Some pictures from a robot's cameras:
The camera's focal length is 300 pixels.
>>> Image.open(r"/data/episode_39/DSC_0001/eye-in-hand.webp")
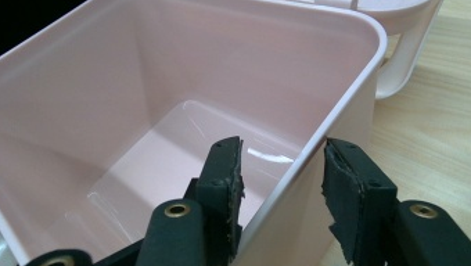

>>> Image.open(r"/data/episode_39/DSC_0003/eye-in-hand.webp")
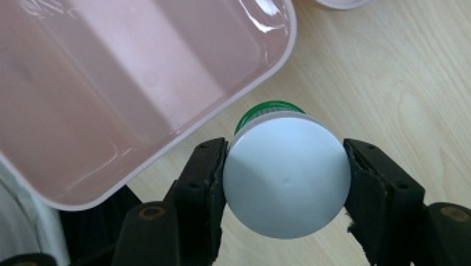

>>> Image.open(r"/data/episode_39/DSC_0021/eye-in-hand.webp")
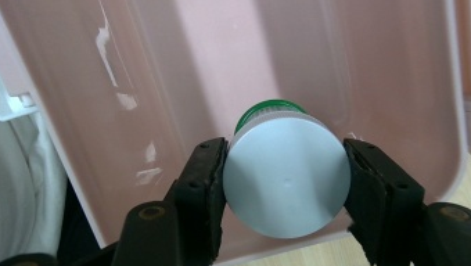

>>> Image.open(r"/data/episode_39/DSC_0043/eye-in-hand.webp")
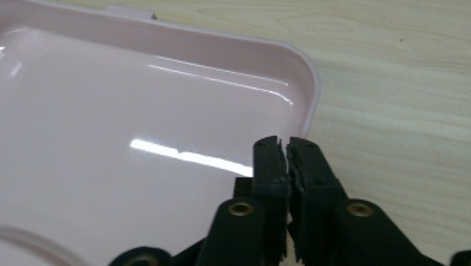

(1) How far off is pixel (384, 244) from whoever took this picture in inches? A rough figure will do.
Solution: Maybe 2 in.
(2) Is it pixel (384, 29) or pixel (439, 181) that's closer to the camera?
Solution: The nearer one is pixel (439, 181).
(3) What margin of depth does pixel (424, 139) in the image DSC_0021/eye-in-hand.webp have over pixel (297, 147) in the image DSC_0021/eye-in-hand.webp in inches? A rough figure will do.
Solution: Pixel (424, 139) in the image DSC_0021/eye-in-hand.webp sits 2 in further back.
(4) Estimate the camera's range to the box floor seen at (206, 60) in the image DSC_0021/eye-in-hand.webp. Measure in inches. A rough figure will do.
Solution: 9 in, roughly.
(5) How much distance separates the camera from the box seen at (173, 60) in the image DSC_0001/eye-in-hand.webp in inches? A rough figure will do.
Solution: Maybe 11 in.
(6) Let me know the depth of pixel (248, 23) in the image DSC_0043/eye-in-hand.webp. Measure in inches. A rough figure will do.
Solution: Estimated at 10 in.
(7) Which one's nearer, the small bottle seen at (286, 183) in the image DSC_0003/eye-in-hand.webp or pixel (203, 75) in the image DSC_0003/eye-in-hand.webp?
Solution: Going with the small bottle seen at (286, 183) in the image DSC_0003/eye-in-hand.webp.
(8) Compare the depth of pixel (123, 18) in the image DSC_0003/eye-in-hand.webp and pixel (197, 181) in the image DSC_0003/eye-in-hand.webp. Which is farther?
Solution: Pixel (123, 18) in the image DSC_0003/eye-in-hand.webp, it's more distant.
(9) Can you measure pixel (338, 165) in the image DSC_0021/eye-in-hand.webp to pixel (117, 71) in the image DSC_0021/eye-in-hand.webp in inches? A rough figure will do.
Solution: About 8 in apart.
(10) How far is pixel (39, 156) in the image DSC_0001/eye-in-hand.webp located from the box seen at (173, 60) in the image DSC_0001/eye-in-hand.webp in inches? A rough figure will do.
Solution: It comes to 5 in.
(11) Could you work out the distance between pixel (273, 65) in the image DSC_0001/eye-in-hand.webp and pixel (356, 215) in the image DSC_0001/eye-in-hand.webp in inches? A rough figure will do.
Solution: 6 in
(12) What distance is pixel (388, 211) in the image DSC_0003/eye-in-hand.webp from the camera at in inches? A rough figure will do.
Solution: 3 in or so.
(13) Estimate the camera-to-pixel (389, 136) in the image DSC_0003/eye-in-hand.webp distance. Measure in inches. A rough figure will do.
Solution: It's roughly 11 in from the lens.
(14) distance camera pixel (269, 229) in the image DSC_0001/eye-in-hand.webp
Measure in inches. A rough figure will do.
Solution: 3 in.
